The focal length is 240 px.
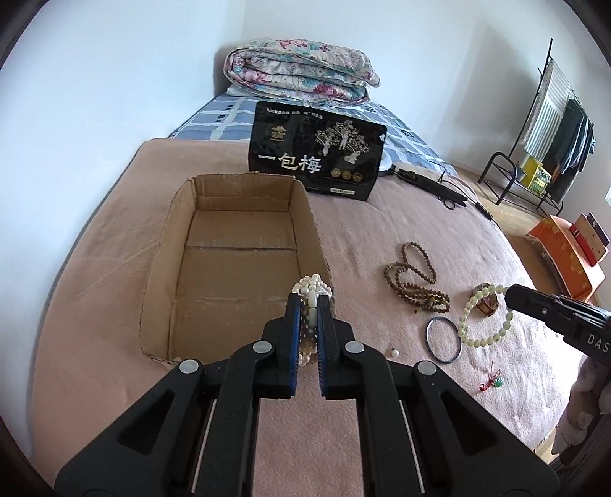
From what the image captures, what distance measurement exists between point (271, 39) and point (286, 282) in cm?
107.8

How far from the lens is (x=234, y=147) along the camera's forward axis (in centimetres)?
49.6

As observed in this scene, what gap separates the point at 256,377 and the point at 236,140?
597mm

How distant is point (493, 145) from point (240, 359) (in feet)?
8.395

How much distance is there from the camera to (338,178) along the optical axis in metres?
0.409

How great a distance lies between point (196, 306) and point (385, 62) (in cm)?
172.6

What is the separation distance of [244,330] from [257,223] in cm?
16.6

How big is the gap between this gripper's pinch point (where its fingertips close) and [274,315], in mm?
127

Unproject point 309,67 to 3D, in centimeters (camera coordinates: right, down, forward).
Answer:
(1.5, -79.7, 87.1)

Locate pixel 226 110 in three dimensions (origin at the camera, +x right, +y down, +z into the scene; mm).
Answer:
(-307, -501, 768)

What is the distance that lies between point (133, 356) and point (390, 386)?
255 millimetres

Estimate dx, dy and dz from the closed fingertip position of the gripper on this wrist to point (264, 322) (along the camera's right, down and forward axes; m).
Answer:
(-0.045, 0.051, 0.107)

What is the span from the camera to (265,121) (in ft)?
1.175

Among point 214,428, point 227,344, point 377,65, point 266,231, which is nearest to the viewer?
point 214,428

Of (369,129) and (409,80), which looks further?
(409,80)

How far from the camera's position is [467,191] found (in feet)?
2.008

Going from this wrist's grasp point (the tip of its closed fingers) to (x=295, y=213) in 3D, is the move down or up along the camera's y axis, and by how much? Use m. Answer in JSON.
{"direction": "up", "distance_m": 0.075}

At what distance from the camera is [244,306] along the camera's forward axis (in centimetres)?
24.7

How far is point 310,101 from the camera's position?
3.259ft

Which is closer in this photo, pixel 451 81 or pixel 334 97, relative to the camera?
pixel 334 97

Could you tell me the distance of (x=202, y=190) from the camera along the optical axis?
32.1cm

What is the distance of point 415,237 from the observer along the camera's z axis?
39.5cm

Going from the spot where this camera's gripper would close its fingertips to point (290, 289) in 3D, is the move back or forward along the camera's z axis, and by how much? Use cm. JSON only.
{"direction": "forward", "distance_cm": 14.7}

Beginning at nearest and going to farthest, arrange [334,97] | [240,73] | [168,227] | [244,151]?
[168,227], [244,151], [240,73], [334,97]

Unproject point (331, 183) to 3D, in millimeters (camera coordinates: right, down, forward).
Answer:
(44, -104, 415)

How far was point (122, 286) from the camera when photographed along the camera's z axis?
0.227 meters
